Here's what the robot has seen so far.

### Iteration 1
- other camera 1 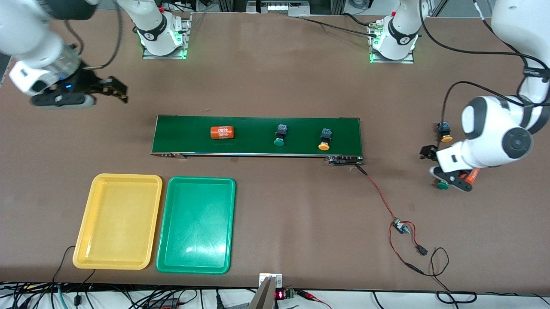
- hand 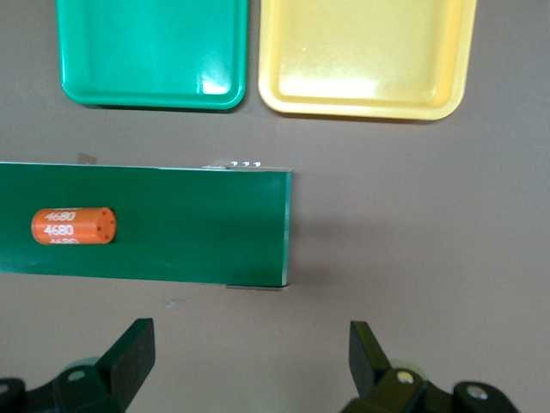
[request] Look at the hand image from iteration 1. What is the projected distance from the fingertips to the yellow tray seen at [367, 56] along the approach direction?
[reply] 31.1 cm

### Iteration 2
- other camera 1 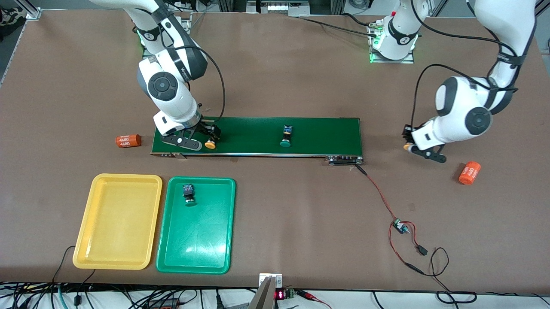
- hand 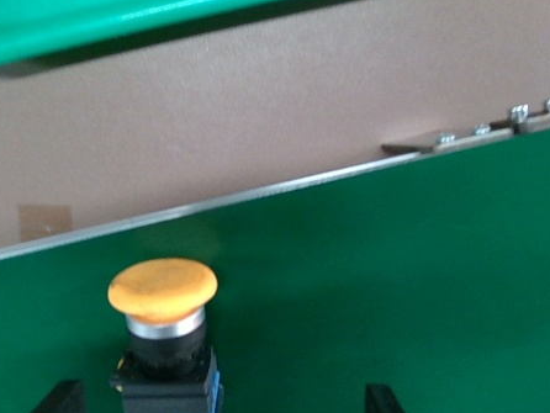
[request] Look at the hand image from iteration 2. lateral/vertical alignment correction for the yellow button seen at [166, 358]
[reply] 2.3 cm to the left, 1.0 cm up
